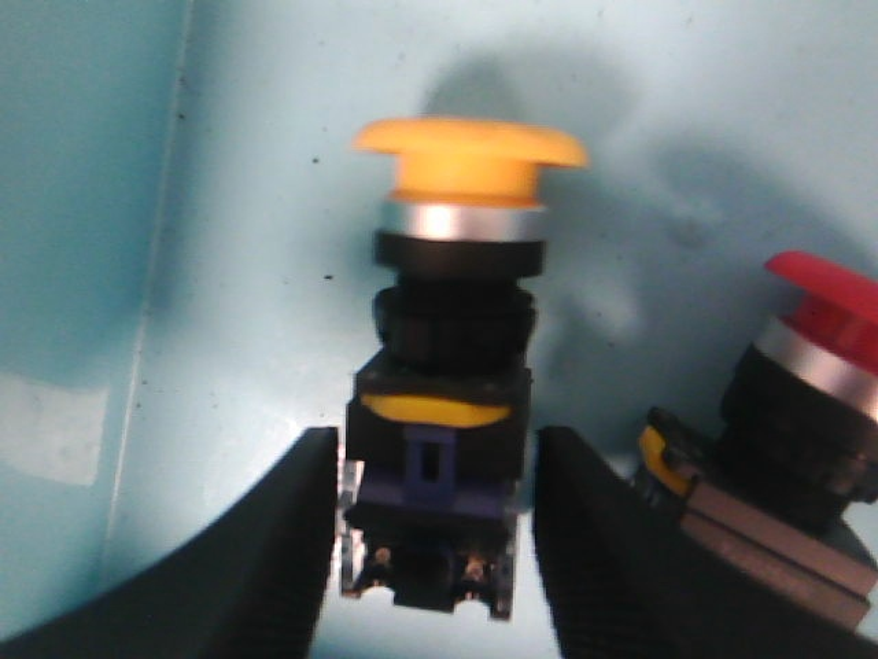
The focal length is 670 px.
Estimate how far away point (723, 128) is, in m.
0.127
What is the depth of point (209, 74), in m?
0.139
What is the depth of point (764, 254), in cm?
12.9
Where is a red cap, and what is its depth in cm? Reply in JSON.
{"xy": [837, 316], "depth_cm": 10.0}
